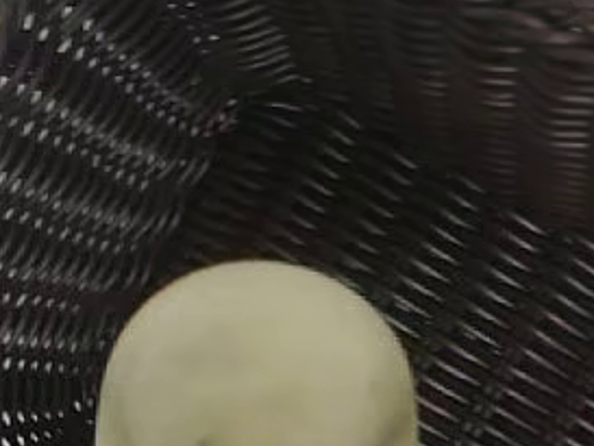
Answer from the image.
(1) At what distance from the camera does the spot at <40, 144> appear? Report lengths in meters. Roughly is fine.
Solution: 0.30 m
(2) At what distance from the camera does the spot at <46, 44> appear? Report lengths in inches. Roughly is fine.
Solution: 11 in
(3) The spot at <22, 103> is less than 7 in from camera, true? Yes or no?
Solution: no
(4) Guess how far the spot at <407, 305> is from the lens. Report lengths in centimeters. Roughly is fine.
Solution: 32 cm
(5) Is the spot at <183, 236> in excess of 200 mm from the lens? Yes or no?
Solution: yes
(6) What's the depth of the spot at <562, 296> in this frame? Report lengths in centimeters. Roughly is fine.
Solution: 31 cm
